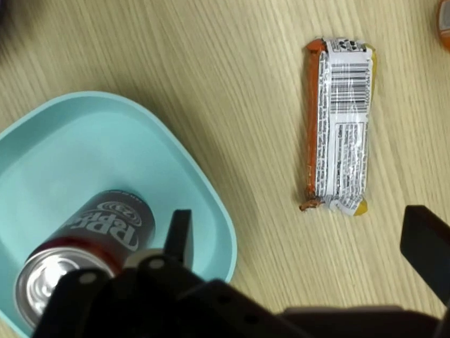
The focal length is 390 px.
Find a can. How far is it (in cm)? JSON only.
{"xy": [105, 233], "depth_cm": 21.5}
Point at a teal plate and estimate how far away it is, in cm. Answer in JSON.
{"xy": [88, 145], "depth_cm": 28.8}
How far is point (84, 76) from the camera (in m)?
0.280
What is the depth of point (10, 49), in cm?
27.5
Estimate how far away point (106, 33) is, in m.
0.273
